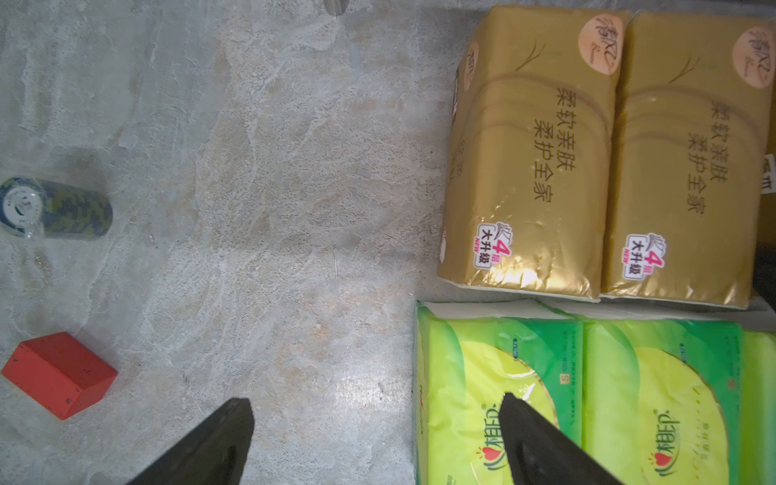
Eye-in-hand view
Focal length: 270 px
If you stood in front of the camera facing into its lens, which hand would be on the side of the red block at column 74, row 382: right or left?
(1) left
(2) right
-> (2) right
Of the two upright gridlines in a rule-of-thirds overlay, which one, right or left, is closer to the red block at column 74, row 382?
(1) right
(2) left
-> (2) left
